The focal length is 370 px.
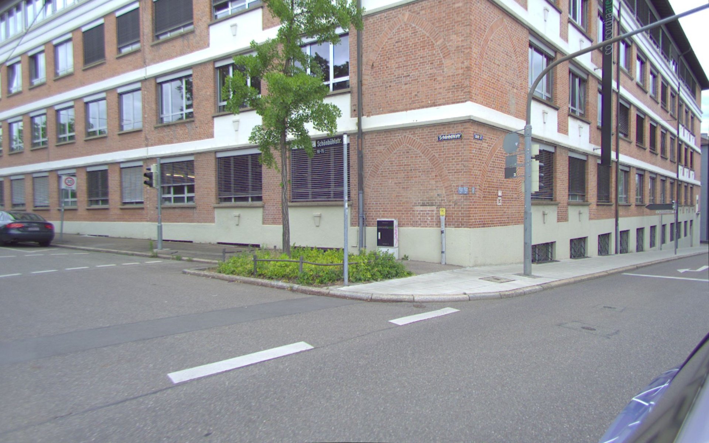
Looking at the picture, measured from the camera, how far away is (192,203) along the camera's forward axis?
53.7ft

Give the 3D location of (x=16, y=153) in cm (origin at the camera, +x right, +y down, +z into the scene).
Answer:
(-2196, -407, 2416)

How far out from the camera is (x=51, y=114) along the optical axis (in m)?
21.9

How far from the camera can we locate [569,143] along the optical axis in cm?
1515

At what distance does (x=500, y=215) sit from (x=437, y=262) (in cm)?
274

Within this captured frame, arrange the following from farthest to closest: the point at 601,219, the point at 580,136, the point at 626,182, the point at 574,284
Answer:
the point at 626,182, the point at 601,219, the point at 580,136, the point at 574,284

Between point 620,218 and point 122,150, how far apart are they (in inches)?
1051

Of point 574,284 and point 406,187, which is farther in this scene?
point 406,187

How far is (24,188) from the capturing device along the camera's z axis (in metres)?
23.9

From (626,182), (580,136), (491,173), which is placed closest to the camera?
(491,173)

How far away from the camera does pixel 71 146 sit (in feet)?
68.6

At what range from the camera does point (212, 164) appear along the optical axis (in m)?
15.5

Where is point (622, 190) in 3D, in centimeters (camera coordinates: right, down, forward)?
(1502, -142, 2022)

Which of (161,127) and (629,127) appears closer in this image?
(161,127)

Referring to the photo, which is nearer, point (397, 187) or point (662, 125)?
point (397, 187)

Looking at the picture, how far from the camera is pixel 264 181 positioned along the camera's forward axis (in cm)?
1418

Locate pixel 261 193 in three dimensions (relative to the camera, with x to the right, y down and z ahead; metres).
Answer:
(-3.48, -0.90, 14.40)

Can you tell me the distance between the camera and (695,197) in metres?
40.2

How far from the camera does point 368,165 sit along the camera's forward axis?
39.5 feet

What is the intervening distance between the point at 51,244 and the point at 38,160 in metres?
10.3

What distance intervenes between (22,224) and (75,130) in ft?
27.9

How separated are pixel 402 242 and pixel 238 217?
698 centimetres

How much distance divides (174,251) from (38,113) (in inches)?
708
